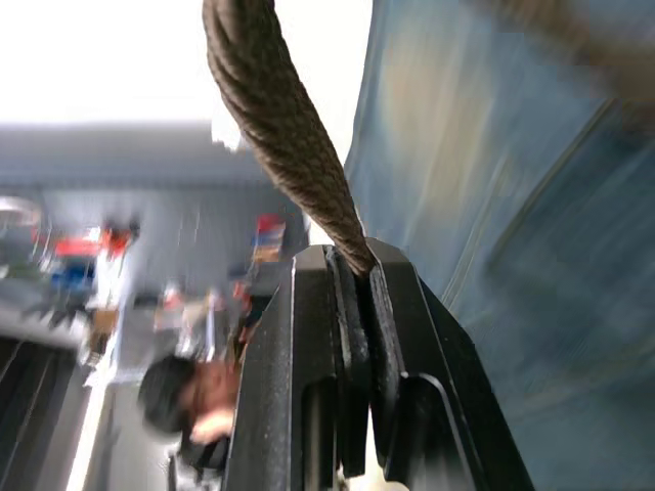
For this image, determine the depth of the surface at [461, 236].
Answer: 197 mm
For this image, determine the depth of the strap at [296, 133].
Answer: 62 mm
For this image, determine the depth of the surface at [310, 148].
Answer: 63 mm
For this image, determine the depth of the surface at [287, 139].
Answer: 62 mm
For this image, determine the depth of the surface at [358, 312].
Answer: 70 mm
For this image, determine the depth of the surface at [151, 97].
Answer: 819 mm
